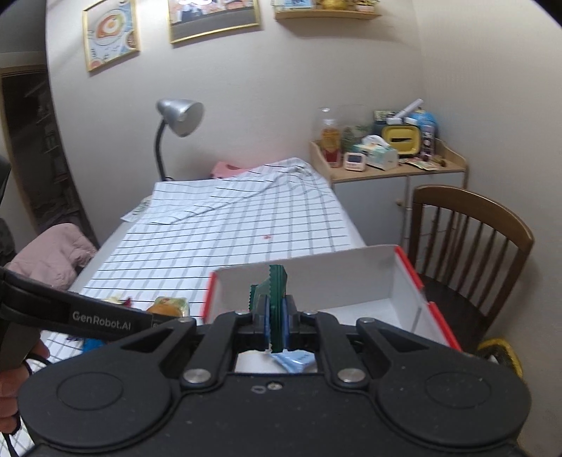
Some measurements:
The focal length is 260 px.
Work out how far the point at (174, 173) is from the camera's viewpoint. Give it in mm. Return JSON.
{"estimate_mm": 1148}
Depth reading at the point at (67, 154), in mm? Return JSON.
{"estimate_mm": 1028}
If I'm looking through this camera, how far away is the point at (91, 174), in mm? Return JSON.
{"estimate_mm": 1101}
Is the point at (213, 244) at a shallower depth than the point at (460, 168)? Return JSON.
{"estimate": true}
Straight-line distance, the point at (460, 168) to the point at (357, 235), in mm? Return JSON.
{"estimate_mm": 676}
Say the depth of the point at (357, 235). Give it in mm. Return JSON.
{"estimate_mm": 591}
